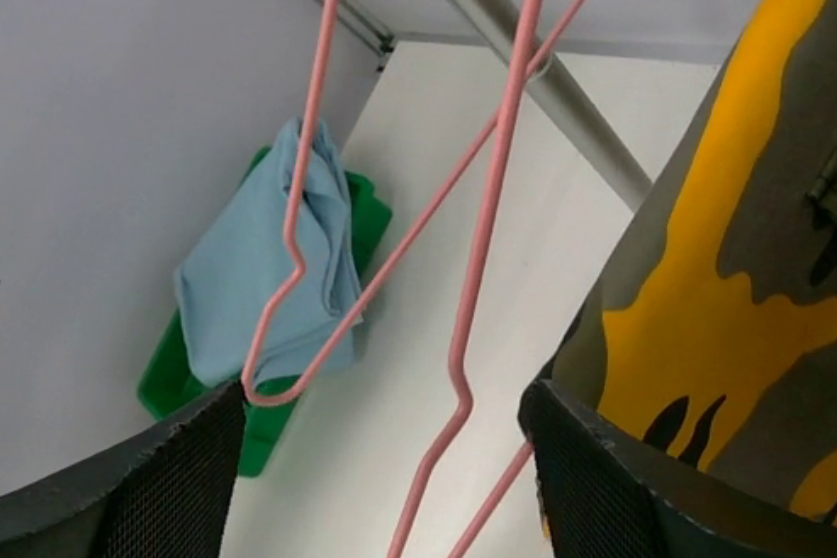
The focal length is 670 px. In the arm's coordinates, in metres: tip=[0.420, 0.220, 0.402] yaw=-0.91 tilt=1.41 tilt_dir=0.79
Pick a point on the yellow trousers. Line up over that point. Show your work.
Yellow trousers: at (775, 262)
Where the gripper would land: (768, 556)
Offset right in the picture ≈ 0.071 m
Offset up in the picture ≈ 0.070 m
Picture right, in the arm's axes = (cos(yaw), sin(yaw)) = (cos(-0.91), sin(-0.91)) = (0.614, -0.790)
Picture up, in the arm's axes = (-sin(yaw), cos(yaw)) = (0.790, 0.614)
Move = offset right · picture right + offset up · picture up = 0.071 · (0.614, -0.790) + 0.070 · (0.790, 0.614) = (0.099, -0.013) m
Goal = tip + move = (0.420, 0.220) + (0.099, -0.013) = (0.519, 0.207) m
Length of the move = √(0.099² + (-0.013)²) = 0.100 m
Lined up to begin with (within 0.02 m)? 0.100 ≥ 0.02, so no
